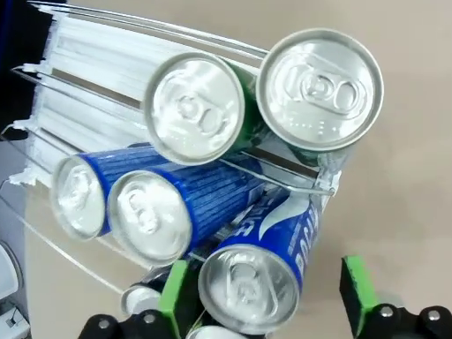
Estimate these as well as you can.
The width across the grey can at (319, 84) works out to 5 centimeters.
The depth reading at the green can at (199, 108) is 14 centimeters.
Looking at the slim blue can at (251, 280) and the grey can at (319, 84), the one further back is the slim blue can.
